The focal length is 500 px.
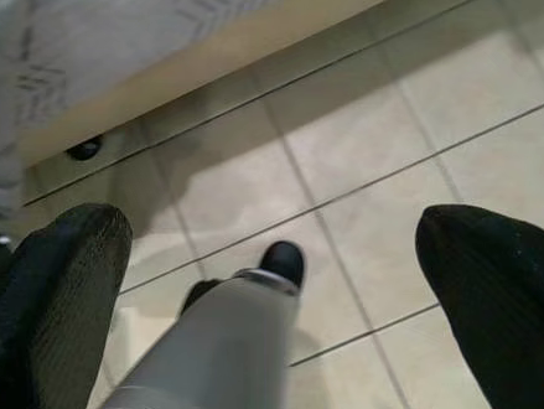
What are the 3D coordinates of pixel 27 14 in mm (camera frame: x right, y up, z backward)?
(-179, 139, -353)

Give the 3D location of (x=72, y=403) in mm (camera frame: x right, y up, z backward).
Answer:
(-30, -30, -74)

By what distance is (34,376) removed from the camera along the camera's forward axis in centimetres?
6.1

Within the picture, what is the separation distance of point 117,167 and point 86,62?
0.975 ft

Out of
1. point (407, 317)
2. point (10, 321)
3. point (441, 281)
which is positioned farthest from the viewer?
point (407, 317)

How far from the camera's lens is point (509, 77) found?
0.717 metres

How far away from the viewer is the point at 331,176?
0.716m

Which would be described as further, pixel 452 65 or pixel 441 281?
pixel 452 65

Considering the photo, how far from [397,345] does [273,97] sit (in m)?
0.383

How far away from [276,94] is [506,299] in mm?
676

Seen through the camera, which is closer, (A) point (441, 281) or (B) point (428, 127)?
(A) point (441, 281)

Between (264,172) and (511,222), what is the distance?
2.105 ft

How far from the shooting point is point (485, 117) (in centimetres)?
71.4

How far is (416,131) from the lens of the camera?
0.715 meters

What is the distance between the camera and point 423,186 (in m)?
0.709

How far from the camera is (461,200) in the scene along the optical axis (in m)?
0.706

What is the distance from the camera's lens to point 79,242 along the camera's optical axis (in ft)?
0.257

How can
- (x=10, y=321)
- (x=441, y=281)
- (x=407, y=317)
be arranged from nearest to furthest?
1. (x=10, y=321)
2. (x=441, y=281)
3. (x=407, y=317)

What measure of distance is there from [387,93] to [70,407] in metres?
0.700

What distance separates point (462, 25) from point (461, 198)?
249 millimetres

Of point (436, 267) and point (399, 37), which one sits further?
point (399, 37)

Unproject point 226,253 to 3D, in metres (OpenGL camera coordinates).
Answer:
(-0.066, -0.070, -0.719)

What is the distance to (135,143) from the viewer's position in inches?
28.89
